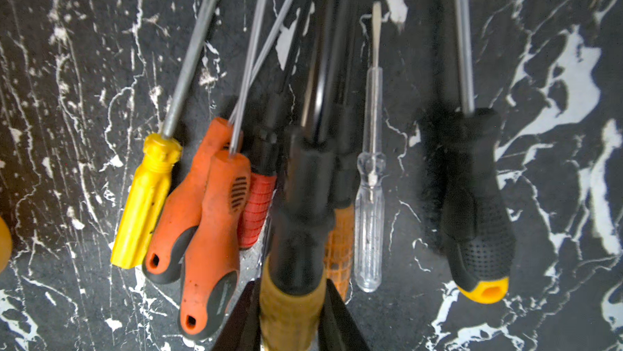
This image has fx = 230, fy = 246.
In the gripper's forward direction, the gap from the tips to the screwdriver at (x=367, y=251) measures 2.3 cm.
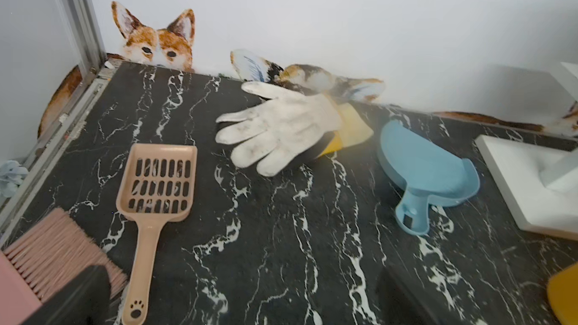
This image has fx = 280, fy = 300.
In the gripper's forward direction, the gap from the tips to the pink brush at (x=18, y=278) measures 12.0 cm.
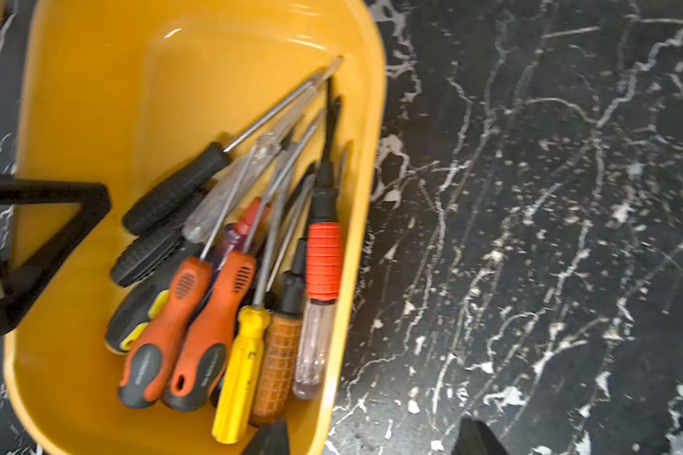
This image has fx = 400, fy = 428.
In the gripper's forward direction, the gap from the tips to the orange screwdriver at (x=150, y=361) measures 9.3 cm.
